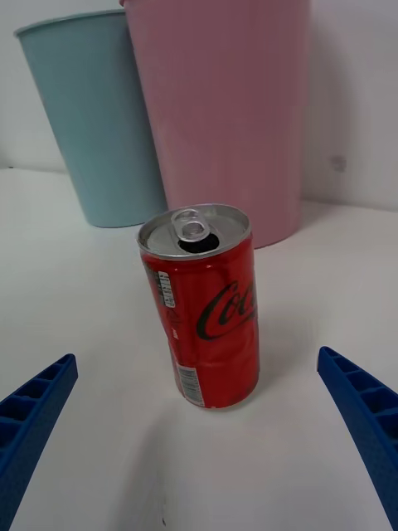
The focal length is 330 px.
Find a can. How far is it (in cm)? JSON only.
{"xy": [204, 306], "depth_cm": 14.3}
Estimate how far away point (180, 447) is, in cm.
16.9
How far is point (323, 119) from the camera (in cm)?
35.3
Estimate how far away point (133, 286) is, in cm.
30.4
